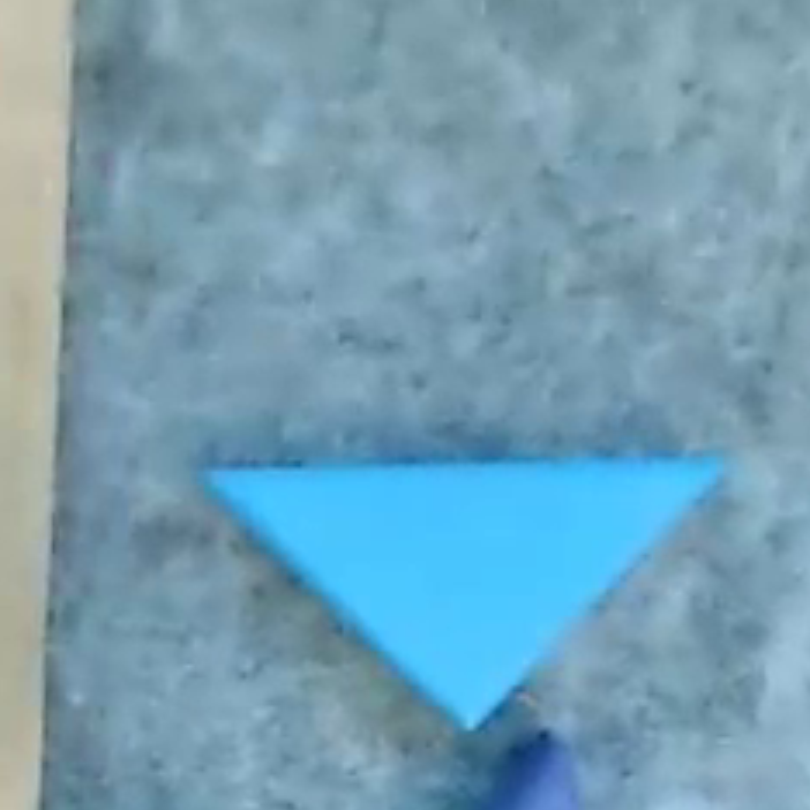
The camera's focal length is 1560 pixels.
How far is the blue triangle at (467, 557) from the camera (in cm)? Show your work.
Real size ≈ 2.4 cm
Endpoints: (465, 467), (471, 726)
Size in pixels = √((471 - 465)² + (726 - 467)²) = 259 px
Depth = focal length × real size / size in pixels = 1560 × 2.4 / 259 = 14.5 cm
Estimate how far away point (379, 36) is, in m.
0.146
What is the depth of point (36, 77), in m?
0.138
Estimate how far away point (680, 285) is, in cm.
14.9
